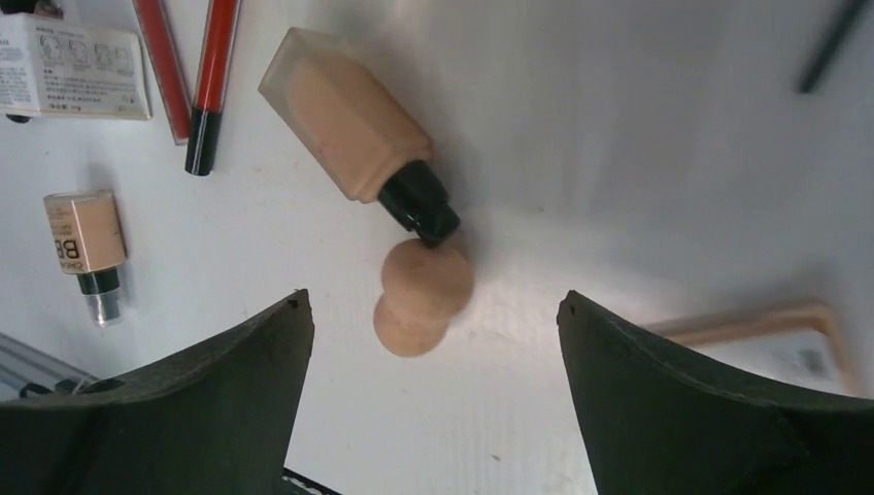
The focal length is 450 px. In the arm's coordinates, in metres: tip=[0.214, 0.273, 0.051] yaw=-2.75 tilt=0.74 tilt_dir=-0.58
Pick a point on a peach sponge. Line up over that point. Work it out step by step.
Peach sponge: pixel (423, 295)
Going straight down, the gripper lands at: (476, 267)
Error right in the picture: about -0.013 m
Error up in the picture: about -0.006 m
Picture right, in the arm's axes = (cos(yaw), sin(yaw)) = (cos(-2.75), sin(-2.75)) = (-0.924, -0.382)
Picture up, in the arm's axes = (-sin(yaw), cos(yaw)) = (0.382, -0.924)
Move = error right * picture right + error up * picture up = -0.013 * (-0.924, -0.382) + (-0.006) * (0.382, -0.924) = (0.010, 0.011) m
Target = tip + move = (0.214, 0.273) + (0.010, 0.011) = (0.224, 0.284) m
Distance to move = sqrt(0.010^2 + 0.011^2) = 0.015 m
Lined up before moving (within 0.02 m)? 0.015 < 0.02, so yes
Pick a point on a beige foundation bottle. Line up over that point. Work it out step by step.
Beige foundation bottle: pixel (345, 129)
Going straight down, the gripper lands at: (476, 267)
Error right in the picture: about -0.046 m
Error up in the picture: about 0.054 m
Picture right, in the arm's axes = (cos(yaw), sin(yaw)) = (cos(-2.75), sin(-2.75)) = (-0.924, -0.382)
Picture up, in the arm's axes = (-sin(yaw), cos(yaw)) = (0.382, -0.924)
Move = error right * picture right + error up * picture up = -0.046 * (-0.924, -0.382) + 0.054 * (0.382, -0.924) = (0.063, -0.032) m
Target = tip + move = (0.214, 0.273) + (0.063, -0.032) = (0.277, 0.241) m
Distance to move = sqrt(0.063^2 + (-0.032)^2) = 0.071 m
Lined up before moving (within 0.02 m)? 0.071 >= 0.02, so no
